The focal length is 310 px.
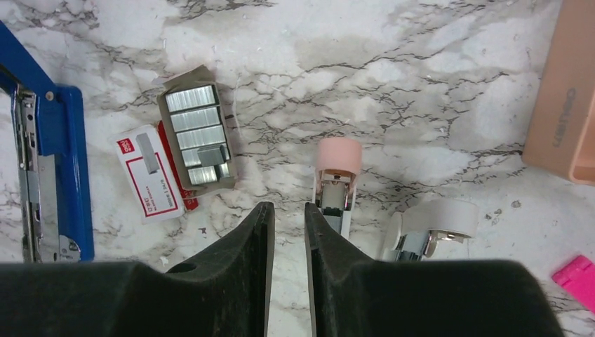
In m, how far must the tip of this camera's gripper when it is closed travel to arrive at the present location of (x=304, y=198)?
0.07

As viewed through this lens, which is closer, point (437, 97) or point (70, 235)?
point (437, 97)

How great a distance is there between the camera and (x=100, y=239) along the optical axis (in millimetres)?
252

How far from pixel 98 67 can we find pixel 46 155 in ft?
0.23

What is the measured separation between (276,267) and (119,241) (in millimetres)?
133

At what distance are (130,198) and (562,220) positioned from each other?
1.024 feet

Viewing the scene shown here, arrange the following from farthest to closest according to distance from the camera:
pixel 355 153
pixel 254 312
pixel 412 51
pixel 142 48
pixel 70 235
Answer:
pixel 70 235 → pixel 142 48 → pixel 412 51 → pixel 355 153 → pixel 254 312

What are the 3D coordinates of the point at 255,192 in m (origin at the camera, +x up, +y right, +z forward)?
(-0.016, -0.032, 0.224)

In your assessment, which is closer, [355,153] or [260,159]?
[355,153]

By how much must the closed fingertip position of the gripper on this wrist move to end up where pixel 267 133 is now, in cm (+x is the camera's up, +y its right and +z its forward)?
(4.5, -1.7, 6.3)

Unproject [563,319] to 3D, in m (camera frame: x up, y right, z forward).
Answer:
(-0.108, 0.192, 0.219)

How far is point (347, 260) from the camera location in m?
0.08

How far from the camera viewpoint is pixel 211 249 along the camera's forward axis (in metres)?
0.09

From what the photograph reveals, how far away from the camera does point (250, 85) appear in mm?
205

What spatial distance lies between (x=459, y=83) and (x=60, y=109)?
27.0 centimetres

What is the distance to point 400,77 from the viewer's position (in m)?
0.19

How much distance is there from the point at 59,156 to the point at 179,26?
0.13 m

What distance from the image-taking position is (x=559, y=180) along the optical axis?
0.20 metres

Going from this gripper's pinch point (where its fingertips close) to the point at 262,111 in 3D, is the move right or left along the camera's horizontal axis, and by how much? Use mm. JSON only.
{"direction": "left", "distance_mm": 20}

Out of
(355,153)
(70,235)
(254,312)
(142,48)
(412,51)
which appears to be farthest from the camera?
(70,235)

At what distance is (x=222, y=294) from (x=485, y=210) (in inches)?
8.11

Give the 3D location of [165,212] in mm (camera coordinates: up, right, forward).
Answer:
(-30, -96, 219)

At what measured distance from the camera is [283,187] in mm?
221

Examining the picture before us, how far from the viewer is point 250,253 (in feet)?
0.29

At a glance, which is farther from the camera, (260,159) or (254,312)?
(260,159)

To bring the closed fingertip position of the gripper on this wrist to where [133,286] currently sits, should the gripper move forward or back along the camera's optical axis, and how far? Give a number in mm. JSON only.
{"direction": "back", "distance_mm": 115}

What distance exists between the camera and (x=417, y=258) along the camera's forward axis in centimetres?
20.3
